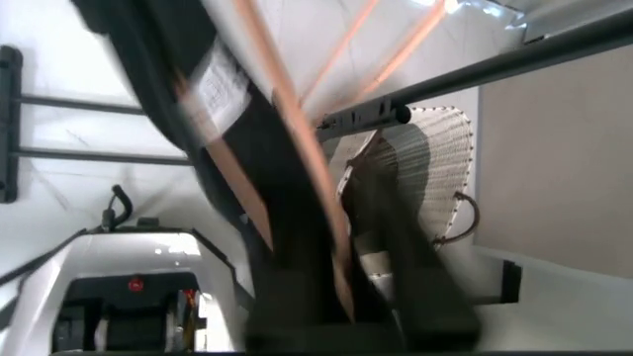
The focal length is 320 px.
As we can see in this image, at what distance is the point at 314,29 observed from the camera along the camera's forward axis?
1121 mm

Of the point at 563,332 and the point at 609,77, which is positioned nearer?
the point at 609,77

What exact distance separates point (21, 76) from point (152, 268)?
62.6 cm

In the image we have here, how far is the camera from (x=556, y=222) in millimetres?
1122

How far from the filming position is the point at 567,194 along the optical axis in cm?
109.7

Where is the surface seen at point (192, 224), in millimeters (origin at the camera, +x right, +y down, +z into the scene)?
(-378, 151, 1011)

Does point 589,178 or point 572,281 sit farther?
point 572,281

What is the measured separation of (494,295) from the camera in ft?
4.82

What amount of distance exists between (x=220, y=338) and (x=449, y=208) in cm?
66.4

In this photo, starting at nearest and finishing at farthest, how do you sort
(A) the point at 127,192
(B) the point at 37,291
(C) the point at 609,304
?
1. (B) the point at 37,291
2. (A) the point at 127,192
3. (C) the point at 609,304

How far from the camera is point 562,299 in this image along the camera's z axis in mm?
1233

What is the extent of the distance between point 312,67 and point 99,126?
0.69m

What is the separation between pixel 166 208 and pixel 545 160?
1321 mm

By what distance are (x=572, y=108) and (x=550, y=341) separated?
80.6cm

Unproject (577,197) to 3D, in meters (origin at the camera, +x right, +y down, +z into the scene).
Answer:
(0.896, 0.069, 1.071)

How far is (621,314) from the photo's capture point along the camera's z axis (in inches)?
42.08

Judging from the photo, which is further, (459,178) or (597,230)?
(597,230)

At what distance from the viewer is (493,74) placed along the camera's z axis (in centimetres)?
26.4

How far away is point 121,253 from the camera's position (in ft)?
2.43

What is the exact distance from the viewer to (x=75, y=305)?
2.397 ft

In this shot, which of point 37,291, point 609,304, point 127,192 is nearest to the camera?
point 37,291

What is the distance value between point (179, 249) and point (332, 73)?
0.77 meters

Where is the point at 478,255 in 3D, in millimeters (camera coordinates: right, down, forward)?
(741, 352, 1426)
